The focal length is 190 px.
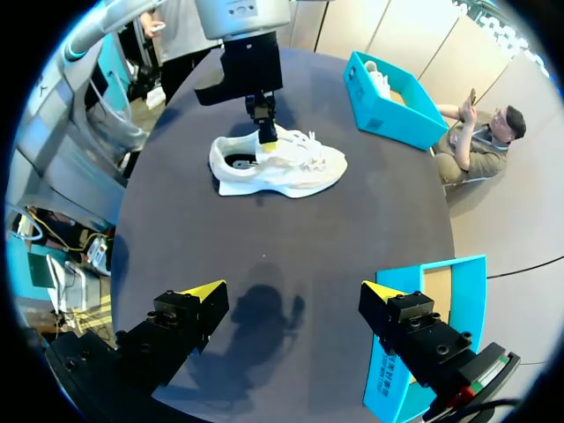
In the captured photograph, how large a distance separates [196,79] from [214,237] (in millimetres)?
632

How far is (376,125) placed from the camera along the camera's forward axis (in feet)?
1.540

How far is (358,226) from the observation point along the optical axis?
40.0 cm

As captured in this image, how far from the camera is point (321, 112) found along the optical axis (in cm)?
49.8

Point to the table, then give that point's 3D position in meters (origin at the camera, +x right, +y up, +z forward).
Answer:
(291,239), at (-0.006, -0.045, 0.371)

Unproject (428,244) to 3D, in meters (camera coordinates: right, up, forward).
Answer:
(0.375, -0.078, 0.416)

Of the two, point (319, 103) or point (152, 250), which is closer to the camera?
point (152, 250)

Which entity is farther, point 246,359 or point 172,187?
point 172,187

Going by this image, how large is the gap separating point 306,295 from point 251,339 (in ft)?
0.468

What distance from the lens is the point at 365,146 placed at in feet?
1.572

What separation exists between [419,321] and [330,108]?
0.599 metres

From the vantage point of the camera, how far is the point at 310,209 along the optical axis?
1.299 feet

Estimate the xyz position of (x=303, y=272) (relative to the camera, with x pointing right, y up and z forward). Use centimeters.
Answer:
(1.8, -11.0, 35.3)

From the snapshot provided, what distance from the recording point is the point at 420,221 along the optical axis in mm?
433

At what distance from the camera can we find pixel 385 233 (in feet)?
1.327

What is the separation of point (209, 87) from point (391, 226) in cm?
45.7

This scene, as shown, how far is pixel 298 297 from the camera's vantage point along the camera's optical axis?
0.337 m

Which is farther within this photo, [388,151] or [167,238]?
[388,151]
